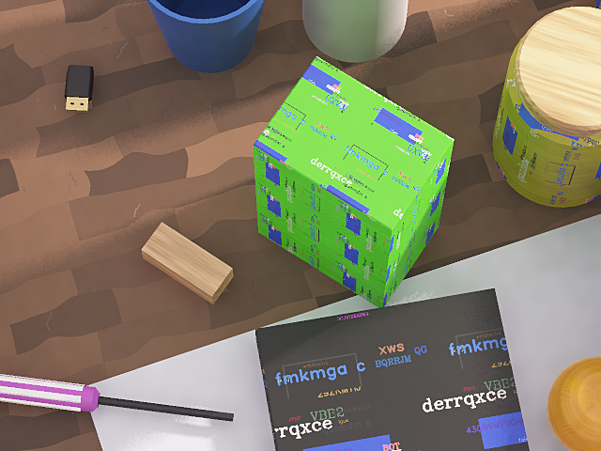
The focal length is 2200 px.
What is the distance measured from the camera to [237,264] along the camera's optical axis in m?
1.392

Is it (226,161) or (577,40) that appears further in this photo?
(226,161)

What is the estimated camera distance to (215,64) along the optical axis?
4.642 feet

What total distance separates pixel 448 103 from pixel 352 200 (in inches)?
8.27

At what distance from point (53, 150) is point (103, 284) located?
3.80 inches

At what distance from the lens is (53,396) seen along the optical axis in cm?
134.6

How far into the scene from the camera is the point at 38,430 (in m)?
1.357

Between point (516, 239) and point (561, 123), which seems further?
point (516, 239)

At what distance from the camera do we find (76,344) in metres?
1.375

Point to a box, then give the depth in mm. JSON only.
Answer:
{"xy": [350, 181], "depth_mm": 1242}

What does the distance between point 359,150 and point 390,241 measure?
0.055m

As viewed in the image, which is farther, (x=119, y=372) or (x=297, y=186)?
(x=119, y=372)

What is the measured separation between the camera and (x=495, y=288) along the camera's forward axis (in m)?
1.385

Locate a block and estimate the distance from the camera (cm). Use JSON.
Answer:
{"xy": [187, 263], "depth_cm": 137.3}

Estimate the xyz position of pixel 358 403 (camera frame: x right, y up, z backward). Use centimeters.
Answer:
(3.5, -10.8, -133.8)

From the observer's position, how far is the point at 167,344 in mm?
1375

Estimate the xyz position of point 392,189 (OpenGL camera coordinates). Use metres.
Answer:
(0.052, 0.020, -1.240)

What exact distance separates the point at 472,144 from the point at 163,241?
210 millimetres

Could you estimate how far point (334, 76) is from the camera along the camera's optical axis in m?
1.263
